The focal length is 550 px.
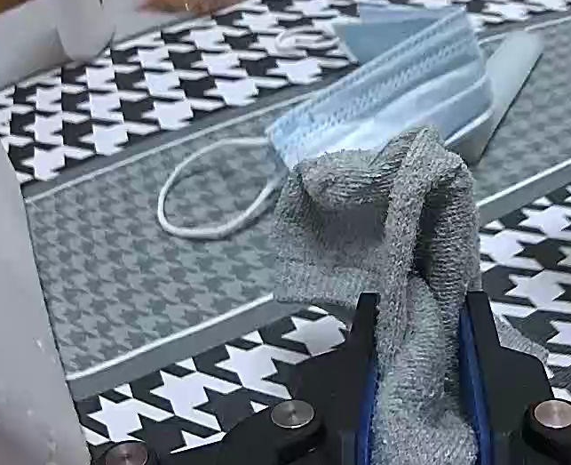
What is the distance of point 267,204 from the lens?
8.75 inches

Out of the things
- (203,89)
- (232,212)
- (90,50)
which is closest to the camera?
(232,212)

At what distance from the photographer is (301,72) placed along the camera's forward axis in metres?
0.284

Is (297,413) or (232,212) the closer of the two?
(297,413)

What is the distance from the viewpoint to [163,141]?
0.857 feet

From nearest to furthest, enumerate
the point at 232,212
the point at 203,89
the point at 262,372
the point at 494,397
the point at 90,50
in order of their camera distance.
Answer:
the point at 494,397
the point at 262,372
the point at 232,212
the point at 203,89
the point at 90,50

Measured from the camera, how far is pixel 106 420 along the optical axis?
0.170 meters

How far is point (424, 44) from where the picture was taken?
195 mm

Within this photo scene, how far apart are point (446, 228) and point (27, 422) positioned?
0.114 metres

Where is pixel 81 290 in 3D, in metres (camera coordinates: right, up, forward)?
(-0.083, -0.024, 0.208)

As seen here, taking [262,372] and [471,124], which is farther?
[471,124]

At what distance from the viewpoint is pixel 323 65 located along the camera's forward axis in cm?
28.5

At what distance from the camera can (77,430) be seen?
0.518 feet

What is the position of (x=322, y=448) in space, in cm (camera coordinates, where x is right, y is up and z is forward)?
(0.4, -3.4, 8.1)

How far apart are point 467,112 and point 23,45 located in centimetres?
33.9

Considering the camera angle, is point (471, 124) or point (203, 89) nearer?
point (471, 124)

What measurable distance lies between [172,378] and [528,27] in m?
0.275

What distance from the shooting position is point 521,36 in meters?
0.262

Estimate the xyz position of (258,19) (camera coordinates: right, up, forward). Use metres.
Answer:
(-0.021, 0.135, 0.334)

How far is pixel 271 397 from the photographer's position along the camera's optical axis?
0.167 m

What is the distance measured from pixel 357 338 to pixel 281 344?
8.4 cm

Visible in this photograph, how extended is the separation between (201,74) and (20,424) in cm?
22.3

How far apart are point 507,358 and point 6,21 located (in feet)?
1.576
